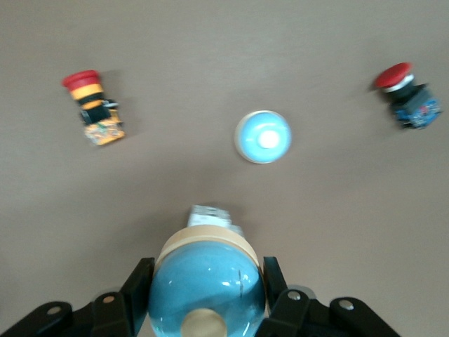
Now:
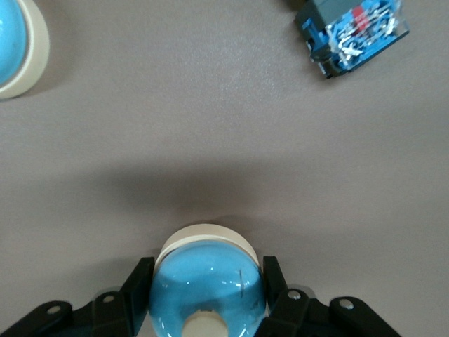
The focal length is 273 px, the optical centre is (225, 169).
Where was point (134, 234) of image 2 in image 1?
[327, 211]
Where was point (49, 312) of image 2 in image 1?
on the gripper
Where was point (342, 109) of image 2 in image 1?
[413, 139]
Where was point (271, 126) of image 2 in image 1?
[383, 152]
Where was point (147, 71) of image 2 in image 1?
[329, 138]
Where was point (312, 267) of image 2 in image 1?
[406, 211]
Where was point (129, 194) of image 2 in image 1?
[324, 193]
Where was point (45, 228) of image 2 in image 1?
[287, 216]
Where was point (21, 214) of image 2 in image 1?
[276, 211]
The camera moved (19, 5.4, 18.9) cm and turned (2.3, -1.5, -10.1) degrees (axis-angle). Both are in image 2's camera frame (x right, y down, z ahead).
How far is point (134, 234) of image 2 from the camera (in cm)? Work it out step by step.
Match in image 1: (327, 211)
Lens distortion: small
Without the rotation = (327, 211) rotated by (-2.3, 1.5, 10.1) degrees = (326, 241)
Shift in x = 326 - 134 = 192 px
Pixels from centre = 326 - 225 = 101 px
Depth = (focal length * move right - pixels from centre * move ahead) / shift = (273 * 19 - 101 * 18.9) / 192 = (5187 - 1908.9) / 192 = 3278.1 / 192 = 17.1 cm
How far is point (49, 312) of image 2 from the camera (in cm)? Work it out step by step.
Match in image 1: it moves with the camera, so can't triangulate
Estimated depth ≈ 10.1 cm
